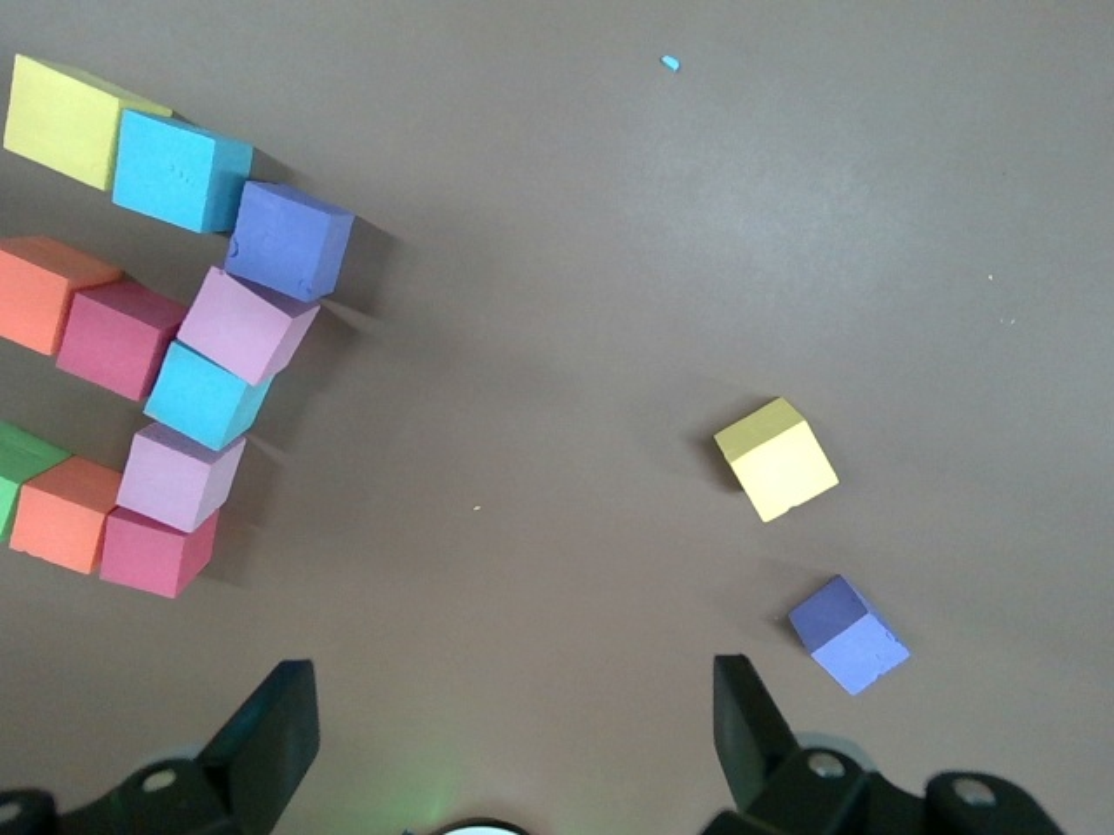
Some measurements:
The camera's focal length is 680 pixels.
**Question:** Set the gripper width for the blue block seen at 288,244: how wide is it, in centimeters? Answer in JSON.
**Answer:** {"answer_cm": 7.2}

